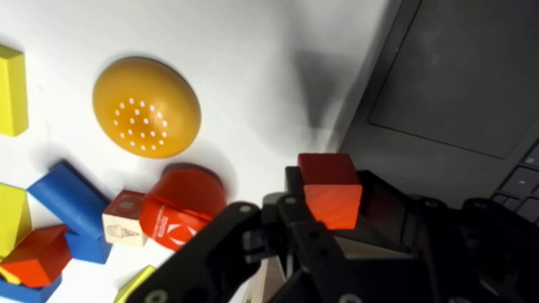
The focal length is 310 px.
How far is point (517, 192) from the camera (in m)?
0.206
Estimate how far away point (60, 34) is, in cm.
17.9
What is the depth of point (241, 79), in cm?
18.3
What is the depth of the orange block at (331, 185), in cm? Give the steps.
Physical span: about 4.1 cm
Edge pixels: (325, 153), (341, 229)
Apparent span = sqrt((341 - 325)^2 + (229 - 153)^2) = 78 px
Depth = focal length * physical span / apparent span = 310 * 4.1 / 78 = 16.3 cm
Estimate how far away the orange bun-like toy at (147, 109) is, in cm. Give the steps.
Physical span: about 6.4 cm
Edge pixels: (106, 68), (186, 148)
Apparent span = sqrt((186 - 106)^2 + (148 - 68)^2) = 113 px
Depth = focal length * physical span / apparent span = 310 * 6.4 / 113 = 17.6 cm
